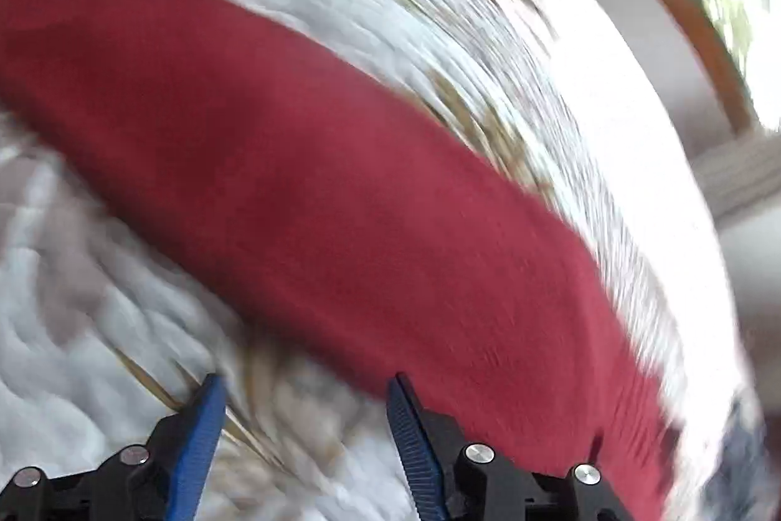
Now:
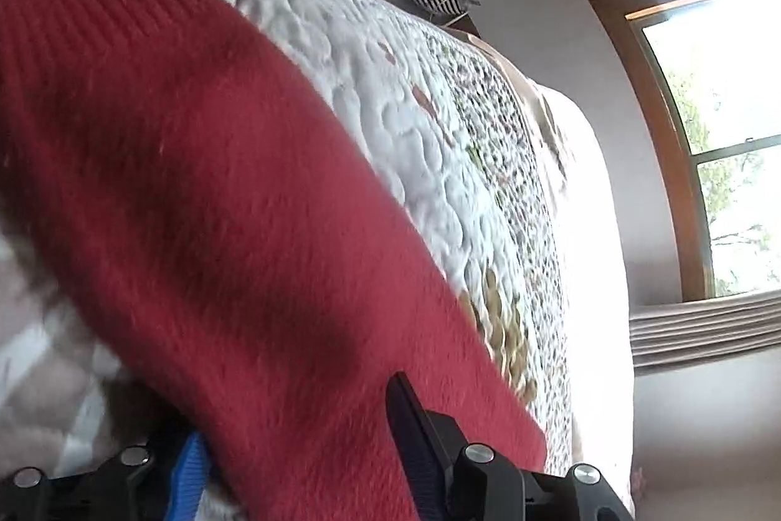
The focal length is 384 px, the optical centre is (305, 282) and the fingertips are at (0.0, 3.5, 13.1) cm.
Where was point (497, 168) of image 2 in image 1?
[438, 8]
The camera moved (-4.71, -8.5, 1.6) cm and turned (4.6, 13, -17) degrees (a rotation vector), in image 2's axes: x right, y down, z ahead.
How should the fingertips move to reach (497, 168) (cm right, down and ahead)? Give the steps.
Match in image 1: (438, 8)
Lens distortion: too large to triangulate
Depth by eye ≈ 28.9 cm
Right of the camera ≈ 16.5 cm
Down from the camera ≈ -9.8 cm
Offset = (right, down, depth) - fingertips = (16.5, -9.8, 28.9) - (0.0, 3.5, 13.1) = (16.5, -13.3, 15.8) cm
Would the fingertips close on that exact spot? no
